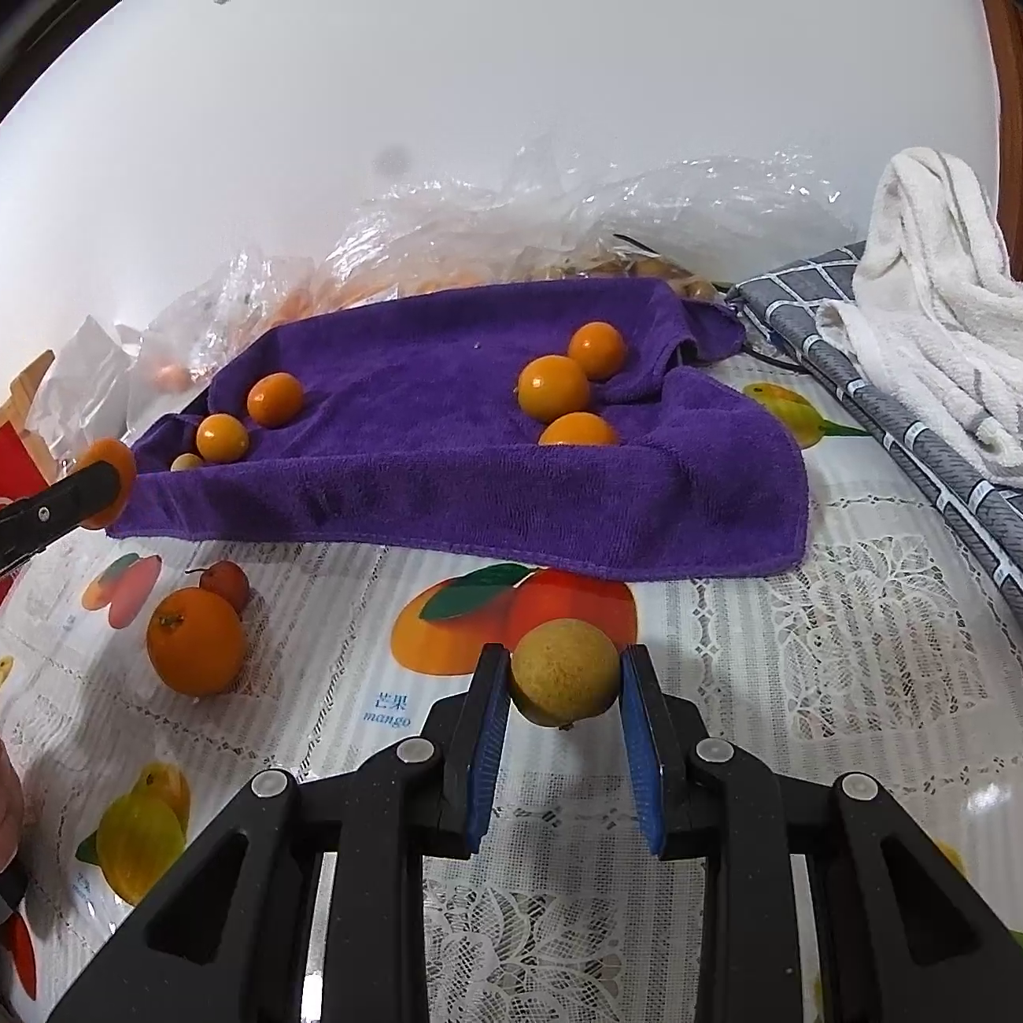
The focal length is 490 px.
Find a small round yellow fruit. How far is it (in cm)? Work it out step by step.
Position in the image: (565, 666)
Endpoints: (511, 672), (620, 672)
Size in pixels = 620 - 511 = 109 px
True size ≈ 2.4 cm
Distance from the camera = focal length · true size / size in pixels = 490 · 2.4 / 109 = 10.8 cm
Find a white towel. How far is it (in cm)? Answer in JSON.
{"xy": [941, 271], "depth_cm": 16.1}
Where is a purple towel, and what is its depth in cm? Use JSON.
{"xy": [696, 459], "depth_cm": 15.2}
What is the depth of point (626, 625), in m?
0.153
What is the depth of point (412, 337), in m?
0.328
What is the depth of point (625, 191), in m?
0.272
